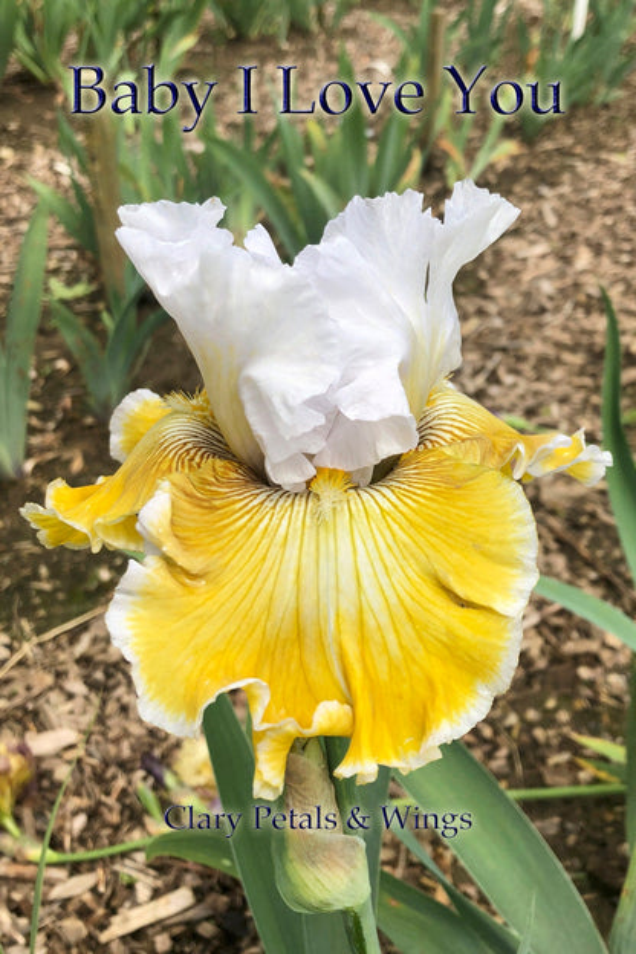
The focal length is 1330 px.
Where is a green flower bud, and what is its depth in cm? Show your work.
Location: (317, 841)
Opposite edges: (308, 742), (329, 910)
Size in the image = sqrt((329 - 308)**2 + (910 - 742)**2) = 169 px
Real size ~ 4.0 cm
Depth = focal length * real size / size in the image = 1330 * 4.0 / 169 = 31.5 cm
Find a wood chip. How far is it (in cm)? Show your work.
Location: (147, 915)
Opposite edges: (98, 939), (193, 895)
Size in the image = sqrt((193 - 98)**2 + (939 - 895)**2) = 105 px
Real size ~ 3.9 cm
Depth = focal length * real size / size in the image = 1330 * 3.9 / 105 = 49.4 cm
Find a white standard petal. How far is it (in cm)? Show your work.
Location: (243, 330)
Opposite edges: (167, 202), (314, 471)
Size in the image = sqrt((314 - 167)**2 + (471 - 202)**2) = 307 px
Real size ~ 7.4 cm
Depth = focal length * real size / size in the image = 1330 * 7.4 / 307 = 32.1 cm
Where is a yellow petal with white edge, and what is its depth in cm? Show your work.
Location: (330, 606)
Opposite edges: (107, 621), (529, 590)
Size in the image = sqrt((529 - 107)**2 + (621 - 590)**2) = 423 px
Real size ~ 9.8 cm
Depth = focal length * real size / size in the image = 1330 * 9.8 / 423 = 30.8 cm
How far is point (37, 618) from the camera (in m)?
0.630
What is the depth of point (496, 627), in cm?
30.6
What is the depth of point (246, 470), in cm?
35.1
